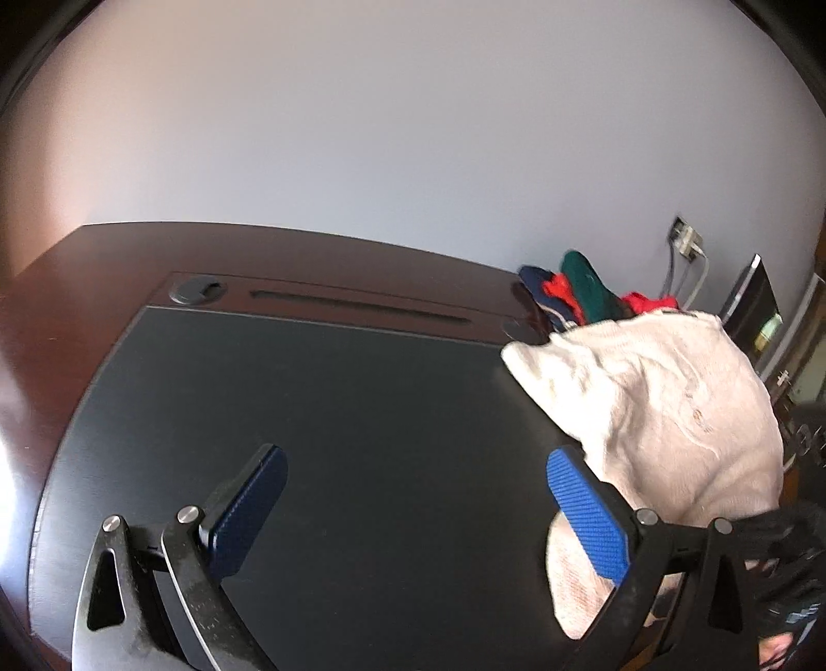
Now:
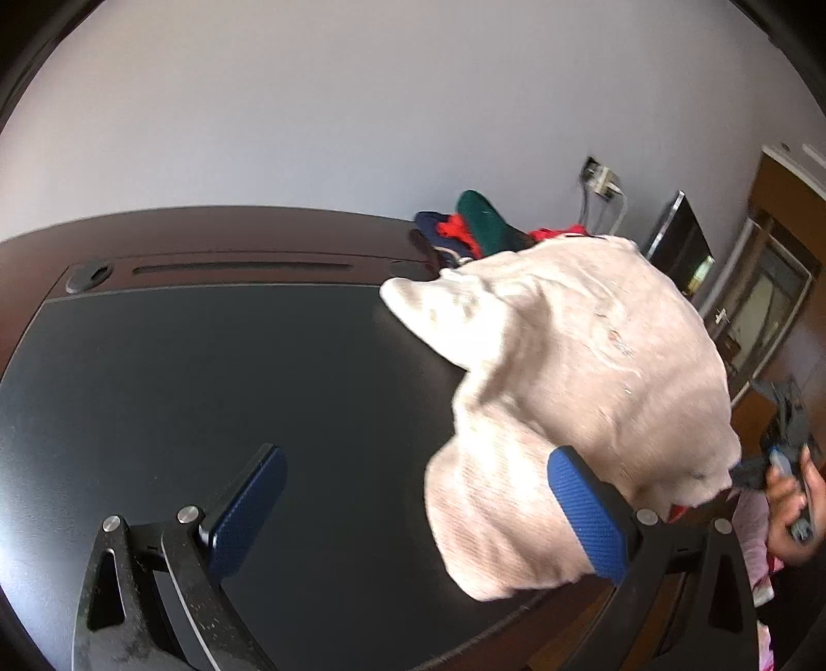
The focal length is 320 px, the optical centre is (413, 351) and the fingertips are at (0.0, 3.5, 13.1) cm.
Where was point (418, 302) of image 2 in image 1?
[538, 370]
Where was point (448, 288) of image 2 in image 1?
[565, 359]
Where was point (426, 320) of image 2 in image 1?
[545, 389]
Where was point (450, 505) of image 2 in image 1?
[571, 562]
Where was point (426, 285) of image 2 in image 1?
[542, 352]
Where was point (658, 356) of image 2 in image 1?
[732, 437]
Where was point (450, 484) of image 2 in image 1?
[572, 545]
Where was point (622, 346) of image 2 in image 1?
[704, 424]
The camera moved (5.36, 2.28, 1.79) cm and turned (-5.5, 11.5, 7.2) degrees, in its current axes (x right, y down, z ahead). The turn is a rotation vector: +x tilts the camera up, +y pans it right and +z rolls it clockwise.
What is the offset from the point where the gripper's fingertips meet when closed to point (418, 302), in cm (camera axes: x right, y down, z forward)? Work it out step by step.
In image 1: (538, 370)
Lens distortion: too large to triangulate
Depth ≈ 29.3 cm
Right of the camera = (x - centre x) · depth / focal length = (418 - 413) · 29.3 / 320 = 0.5 cm
Down from the camera = (y - centre y) · depth / focal length = (302 - 351) · 29.3 / 320 = -4.5 cm
Offset = (right, down, depth) - fingertips = (0.5, -4.5, 29.3) - (0.0, 3.5, 13.1) = (0.5, -8.0, 16.2) cm
Between the fingers? no
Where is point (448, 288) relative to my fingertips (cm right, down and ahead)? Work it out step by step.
In image 1: (565, 359)
Lens distortion: too large to triangulate
Depth ≈ 30.4 cm
Right of the camera = (x - centre x) · depth / focal length = (448 - 413) · 30.4 / 320 = 3.3 cm
Down from the camera = (y - centre y) · depth / focal length = (288 - 351) · 30.4 / 320 = -6.0 cm
Offset = (right, down, depth) - fingertips = (3.3, -6.0, 30.4) - (0.0, 3.5, 13.1) = (3.3, -9.5, 17.3) cm
Between the fingers? no
